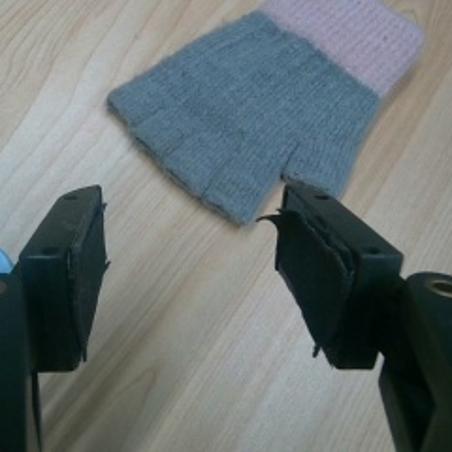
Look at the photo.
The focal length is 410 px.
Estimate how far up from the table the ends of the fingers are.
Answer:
I'd estimate 7.5 cm.
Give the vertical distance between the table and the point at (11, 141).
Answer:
Its height is 0.0 cm.
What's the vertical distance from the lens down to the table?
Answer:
It's 17.3 cm up.
